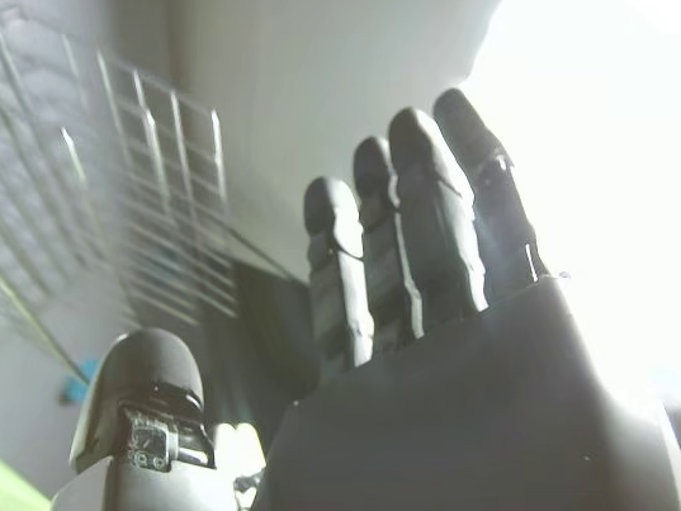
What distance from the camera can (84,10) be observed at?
31.4 centimetres

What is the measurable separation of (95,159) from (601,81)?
42.9 cm

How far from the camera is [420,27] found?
337 millimetres

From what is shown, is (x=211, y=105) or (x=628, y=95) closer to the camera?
(x=628, y=95)

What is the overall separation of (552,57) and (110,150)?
38.2 centimetres

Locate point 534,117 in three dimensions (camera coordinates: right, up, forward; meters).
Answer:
(0.172, 0.123, 0.353)

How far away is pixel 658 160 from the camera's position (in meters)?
0.34

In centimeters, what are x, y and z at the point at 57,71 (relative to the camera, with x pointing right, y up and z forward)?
(-20.0, 13.1, 31.6)

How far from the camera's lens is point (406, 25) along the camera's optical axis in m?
0.34

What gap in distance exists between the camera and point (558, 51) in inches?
12.43

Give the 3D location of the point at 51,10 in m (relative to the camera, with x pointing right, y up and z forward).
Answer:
(-0.192, 0.163, 0.295)

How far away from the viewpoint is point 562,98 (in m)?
0.34

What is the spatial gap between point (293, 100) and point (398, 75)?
10.7 cm

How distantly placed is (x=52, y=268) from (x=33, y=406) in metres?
0.19

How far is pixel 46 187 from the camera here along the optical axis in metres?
0.35

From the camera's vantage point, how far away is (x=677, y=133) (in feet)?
1.06

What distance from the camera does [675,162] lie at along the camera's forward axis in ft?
1.12

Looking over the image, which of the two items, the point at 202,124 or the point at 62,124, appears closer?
the point at 62,124

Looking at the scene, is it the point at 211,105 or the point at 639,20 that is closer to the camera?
the point at 639,20

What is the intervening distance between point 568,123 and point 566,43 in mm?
67
